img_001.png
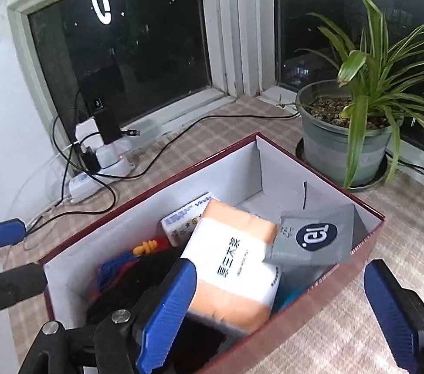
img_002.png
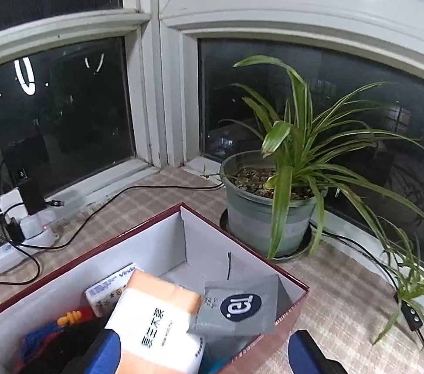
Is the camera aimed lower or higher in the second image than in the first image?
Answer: higher
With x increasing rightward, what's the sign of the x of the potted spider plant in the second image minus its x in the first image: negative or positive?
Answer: negative
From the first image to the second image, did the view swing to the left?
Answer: no
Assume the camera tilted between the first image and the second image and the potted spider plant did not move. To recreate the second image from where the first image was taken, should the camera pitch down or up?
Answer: up
